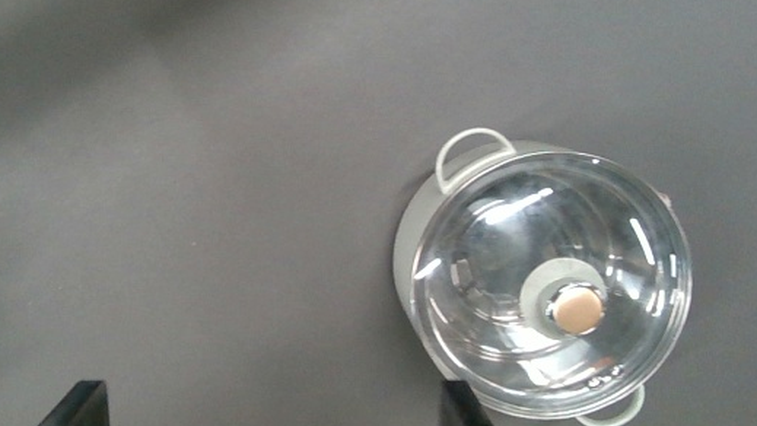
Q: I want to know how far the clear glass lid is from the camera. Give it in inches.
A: 17.4in.
